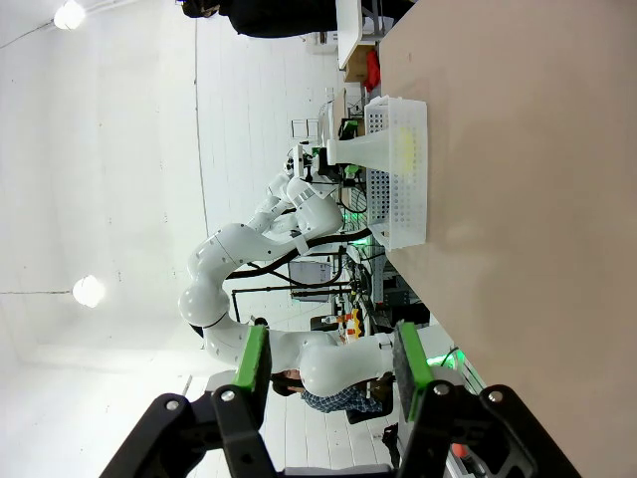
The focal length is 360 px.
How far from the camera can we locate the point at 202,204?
4.159 m

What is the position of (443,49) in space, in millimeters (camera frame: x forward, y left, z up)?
(493, -196, 311)

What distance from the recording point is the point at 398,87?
2.464ft

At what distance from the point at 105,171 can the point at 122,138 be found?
464 millimetres

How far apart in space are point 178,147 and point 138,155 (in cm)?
51.0

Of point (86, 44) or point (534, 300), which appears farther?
point (86, 44)

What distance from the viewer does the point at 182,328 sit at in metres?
4.308

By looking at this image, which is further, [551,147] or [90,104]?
[90,104]

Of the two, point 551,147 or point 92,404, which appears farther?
point 92,404

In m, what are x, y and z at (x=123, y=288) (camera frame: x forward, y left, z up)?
(4.227, 2.576, -0.572)

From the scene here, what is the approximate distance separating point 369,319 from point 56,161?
13.804ft

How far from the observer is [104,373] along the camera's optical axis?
3.344 m

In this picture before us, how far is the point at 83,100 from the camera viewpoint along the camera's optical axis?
3492 millimetres

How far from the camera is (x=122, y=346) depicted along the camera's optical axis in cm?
388.4

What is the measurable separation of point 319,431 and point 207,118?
3514 millimetres

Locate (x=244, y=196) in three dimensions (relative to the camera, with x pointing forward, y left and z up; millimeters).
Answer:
(4243, 913, 576)

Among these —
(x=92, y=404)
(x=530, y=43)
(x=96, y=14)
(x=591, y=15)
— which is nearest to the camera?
(x=591, y=15)

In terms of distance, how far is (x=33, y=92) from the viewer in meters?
3.248

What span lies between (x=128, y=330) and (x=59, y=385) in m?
1.305

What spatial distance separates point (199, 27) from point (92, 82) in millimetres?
1483

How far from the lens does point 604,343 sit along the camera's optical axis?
0.743 ft

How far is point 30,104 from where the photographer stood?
327.3 cm

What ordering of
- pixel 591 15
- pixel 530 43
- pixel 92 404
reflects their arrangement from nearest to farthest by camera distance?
pixel 591 15 < pixel 530 43 < pixel 92 404
